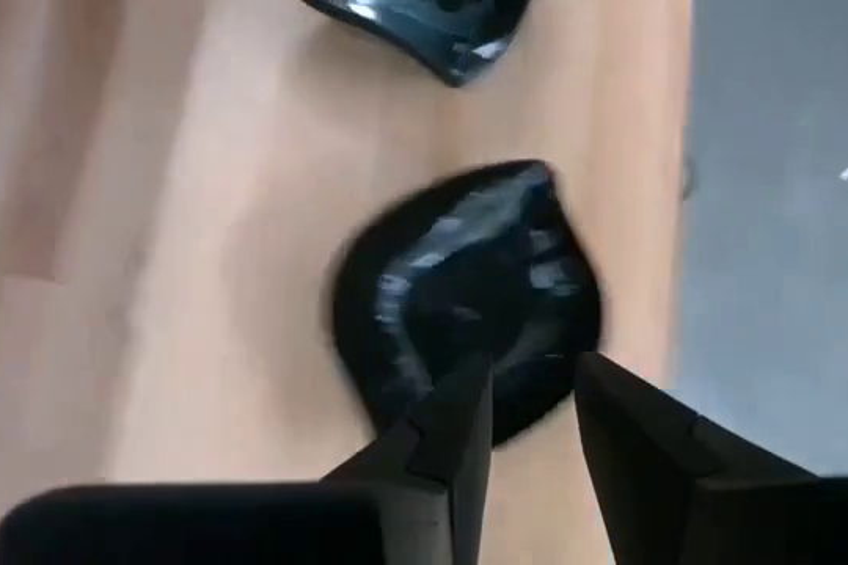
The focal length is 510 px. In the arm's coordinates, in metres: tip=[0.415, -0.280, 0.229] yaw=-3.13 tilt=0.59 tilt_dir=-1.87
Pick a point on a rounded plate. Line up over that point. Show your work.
Rounded plate: at (468, 298)
Where the gripper would land: (474, 376)
Gap right in the picture ≈ -0.007 m
Gap up in the picture ≈ 0.025 m
Picture right, in the arm's axes = (cos(yaw), sin(yaw)) = (cos(-3.13), sin(-3.13)) = (-1.000, -0.012)
Picture up, in the arm's axes = (-sin(yaw), cos(yaw)) = (0.012, -1.000)
Move = gap right * picture right + gap up * picture up = -0.007 * (-1.000, -0.012) + 0.025 * (0.012, -1.000) = (0.007, -0.025) m
Goal = tip + move = (0.415, -0.280) + (0.007, -0.025) = (0.422, -0.305) m
Length of the move = sqrt(0.007^2 + (-0.025)^2) = 0.026 m
Lined up to begin with (within 0.02 m)? 0.026 >= 0.02, so no
